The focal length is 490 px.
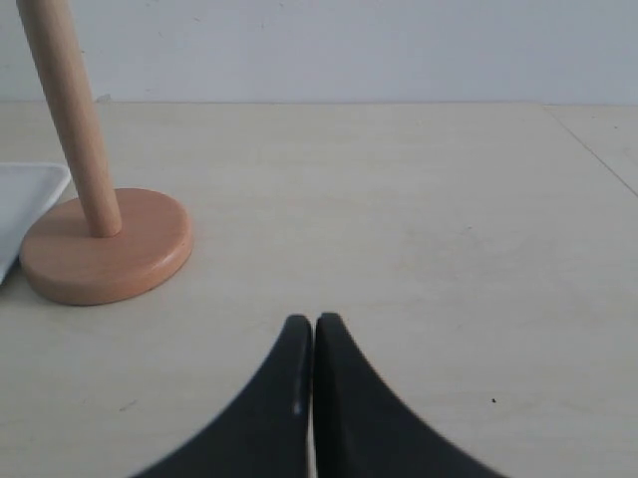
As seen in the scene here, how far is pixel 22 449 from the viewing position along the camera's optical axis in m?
0.269

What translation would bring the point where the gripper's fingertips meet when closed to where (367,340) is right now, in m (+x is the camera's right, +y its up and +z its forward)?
(0.035, -0.051, 0.216)

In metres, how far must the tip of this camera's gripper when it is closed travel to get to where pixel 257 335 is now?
0.226

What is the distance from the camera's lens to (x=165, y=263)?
1.224 ft

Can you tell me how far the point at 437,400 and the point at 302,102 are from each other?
470 mm

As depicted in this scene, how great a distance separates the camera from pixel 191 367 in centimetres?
31.5

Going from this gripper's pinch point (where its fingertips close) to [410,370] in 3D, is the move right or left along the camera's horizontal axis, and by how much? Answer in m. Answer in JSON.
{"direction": "right", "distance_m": 0.060}

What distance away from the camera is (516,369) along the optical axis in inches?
12.61

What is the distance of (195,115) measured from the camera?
63.4cm

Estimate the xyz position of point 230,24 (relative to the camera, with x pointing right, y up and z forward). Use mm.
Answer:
(-107, 239, 609)

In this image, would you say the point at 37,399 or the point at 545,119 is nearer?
the point at 37,399

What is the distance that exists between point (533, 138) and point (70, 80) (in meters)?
0.508

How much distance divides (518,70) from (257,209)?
424 mm

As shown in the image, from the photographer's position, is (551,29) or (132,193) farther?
(551,29)

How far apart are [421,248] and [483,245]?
55mm

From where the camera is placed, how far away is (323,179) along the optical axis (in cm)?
51.0

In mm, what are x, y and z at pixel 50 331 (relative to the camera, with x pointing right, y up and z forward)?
(-182, -77, 337)

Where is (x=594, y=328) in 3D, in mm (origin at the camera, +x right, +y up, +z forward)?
(196, -78, 351)

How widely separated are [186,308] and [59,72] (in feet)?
0.575

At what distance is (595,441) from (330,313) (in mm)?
176

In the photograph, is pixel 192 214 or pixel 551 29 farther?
pixel 551 29

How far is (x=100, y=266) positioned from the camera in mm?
362

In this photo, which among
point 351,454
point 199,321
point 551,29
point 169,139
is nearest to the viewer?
point 351,454

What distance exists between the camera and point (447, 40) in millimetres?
631

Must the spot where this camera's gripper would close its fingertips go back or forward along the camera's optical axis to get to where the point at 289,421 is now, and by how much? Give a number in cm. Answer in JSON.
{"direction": "back", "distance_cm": 4.7}

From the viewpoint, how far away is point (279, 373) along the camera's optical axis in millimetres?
87

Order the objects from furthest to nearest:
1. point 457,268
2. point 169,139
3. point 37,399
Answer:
1. point 169,139
2. point 457,268
3. point 37,399
